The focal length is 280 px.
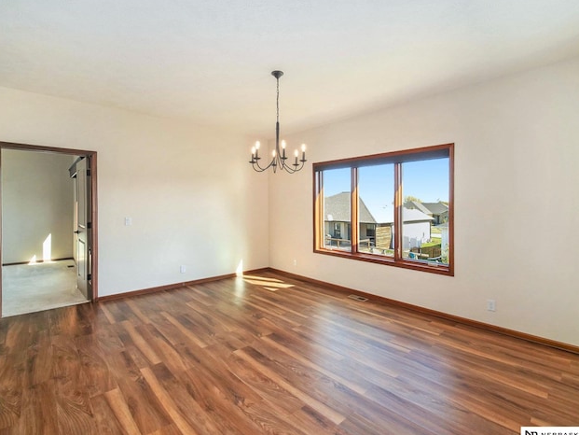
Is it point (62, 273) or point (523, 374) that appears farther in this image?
point (62, 273)

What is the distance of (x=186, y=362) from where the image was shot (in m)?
2.61

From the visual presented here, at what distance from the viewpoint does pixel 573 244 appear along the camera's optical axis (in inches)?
111

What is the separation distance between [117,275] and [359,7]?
185 inches

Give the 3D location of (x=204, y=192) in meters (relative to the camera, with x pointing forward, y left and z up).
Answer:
(5.36, 1.60, 0.46)

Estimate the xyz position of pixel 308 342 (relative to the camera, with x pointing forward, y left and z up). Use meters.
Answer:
(3.01, -0.20, -1.33)

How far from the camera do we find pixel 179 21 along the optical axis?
2287 millimetres

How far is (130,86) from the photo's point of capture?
351 centimetres

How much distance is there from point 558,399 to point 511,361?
0.54 metres

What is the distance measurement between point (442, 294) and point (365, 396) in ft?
6.99

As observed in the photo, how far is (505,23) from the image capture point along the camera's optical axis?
231 cm

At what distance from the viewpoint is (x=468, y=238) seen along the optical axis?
3468 mm

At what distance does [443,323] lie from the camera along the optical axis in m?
3.50

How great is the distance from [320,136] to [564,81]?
322cm

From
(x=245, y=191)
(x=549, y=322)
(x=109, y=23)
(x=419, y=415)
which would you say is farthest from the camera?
(x=245, y=191)

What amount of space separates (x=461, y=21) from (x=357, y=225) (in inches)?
122

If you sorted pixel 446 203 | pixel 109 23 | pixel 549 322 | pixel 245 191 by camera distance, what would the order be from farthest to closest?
pixel 245 191 → pixel 446 203 → pixel 549 322 → pixel 109 23

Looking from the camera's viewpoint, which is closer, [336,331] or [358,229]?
[336,331]

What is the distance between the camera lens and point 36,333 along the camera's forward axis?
322 centimetres

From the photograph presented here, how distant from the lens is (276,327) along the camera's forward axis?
3.39m

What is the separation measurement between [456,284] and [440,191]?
1.21 meters

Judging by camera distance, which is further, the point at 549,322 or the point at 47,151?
the point at 47,151

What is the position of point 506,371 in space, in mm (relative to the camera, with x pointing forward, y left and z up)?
(2446, -1892, -1345)
